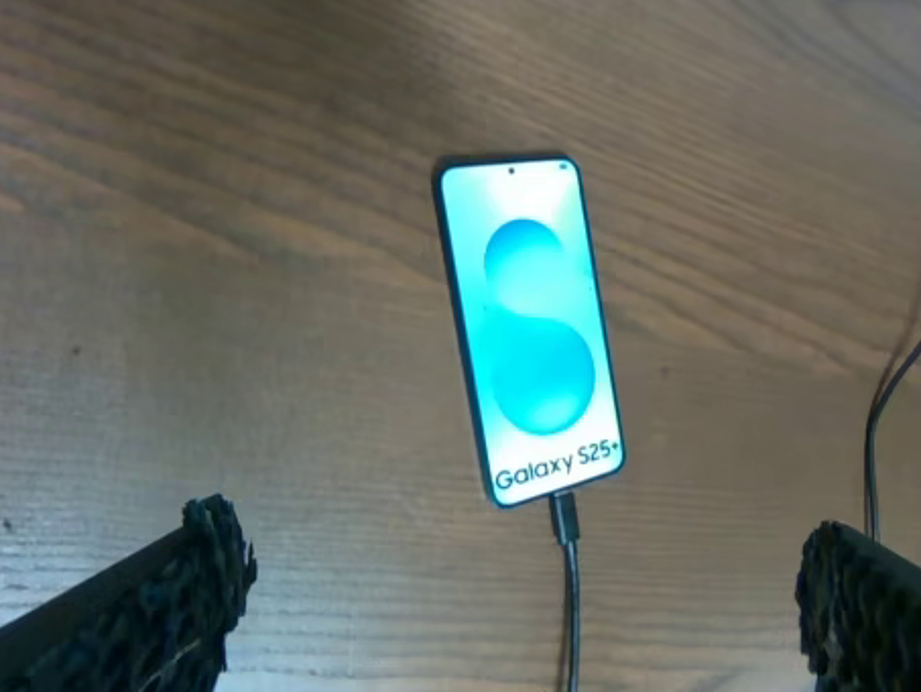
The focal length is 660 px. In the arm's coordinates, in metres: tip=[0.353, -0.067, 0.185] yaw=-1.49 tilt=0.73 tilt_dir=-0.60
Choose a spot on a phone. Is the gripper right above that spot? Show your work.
Phone: pixel (511, 204)
Going straight down, the gripper lands at: (283, 444)
Gap right in the image ≈ 0.094 m
Gap up in the image ≈ 0.108 m
Image right, in the arm's axes = (cos(yaw), sin(yaw)) = (cos(-1.49), sin(-1.49)) = (0.081, -0.997)
Image up, in the arm's axes = (-sin(yaw), cos(yaw)) = (0.997, 0.081)
Move = gap right · image right + gap up · image up = 0.094 · (0.081, -0.997) + 0.108 · (0.997, 0.081) = (0.115, -0.085) m
Target = tip + move = (0.353, -0.067) + (0.115, -0.085) = (0.468, -0.152) m
Distance to move = √(0.115² + (-0.085)²) = 0.143 m
Lined up (within 0.02 m)? 0.143 ≥ 0.02, so no
